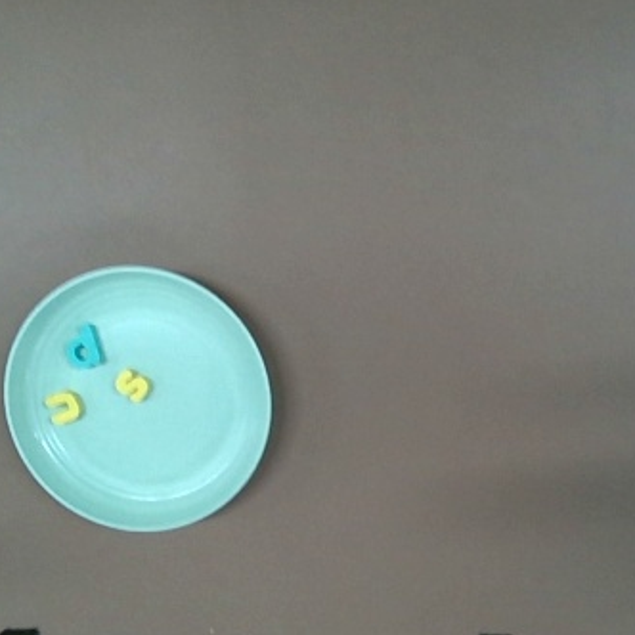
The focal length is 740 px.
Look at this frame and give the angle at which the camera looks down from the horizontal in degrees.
about 85°
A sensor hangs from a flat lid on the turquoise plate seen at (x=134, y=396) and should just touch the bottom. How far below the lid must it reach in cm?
about 1.9 centimeters
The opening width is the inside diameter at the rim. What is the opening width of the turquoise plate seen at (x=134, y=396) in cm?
about 18.8 centimeters
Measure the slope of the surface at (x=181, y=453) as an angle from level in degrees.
about 2°
